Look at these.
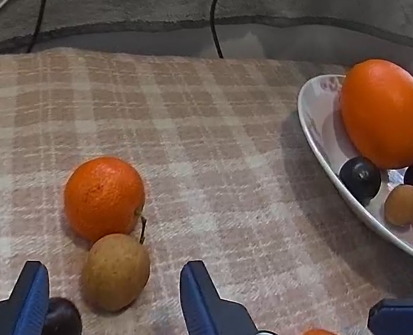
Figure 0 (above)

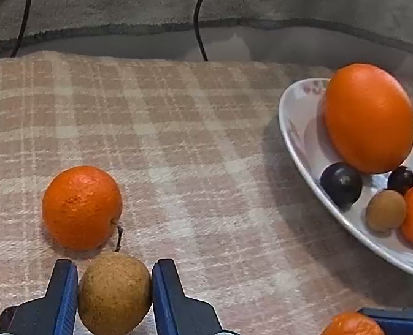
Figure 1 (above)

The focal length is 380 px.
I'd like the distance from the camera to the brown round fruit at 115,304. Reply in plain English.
About 11.3 cm.
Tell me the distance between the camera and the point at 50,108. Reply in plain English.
Somewhere near 21.8 cm.
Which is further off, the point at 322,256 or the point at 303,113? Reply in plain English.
The point at 303,113, by depth.
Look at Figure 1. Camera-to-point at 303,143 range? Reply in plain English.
Roughly 23.4 cm.
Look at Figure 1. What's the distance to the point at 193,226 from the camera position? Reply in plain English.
About 18.9 cm.
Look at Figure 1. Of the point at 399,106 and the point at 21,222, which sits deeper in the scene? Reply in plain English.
The point at 399,106.
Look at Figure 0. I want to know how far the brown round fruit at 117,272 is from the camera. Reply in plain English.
Depth: 13.2 cm.
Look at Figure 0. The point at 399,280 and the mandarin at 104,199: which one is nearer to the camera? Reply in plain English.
The mandarin at 104,199 is in front.
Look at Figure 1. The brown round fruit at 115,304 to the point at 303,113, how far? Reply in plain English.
Around 18.8 cm, point to point.
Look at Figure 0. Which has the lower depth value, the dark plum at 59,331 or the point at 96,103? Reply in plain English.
The dark plum at 59,331.
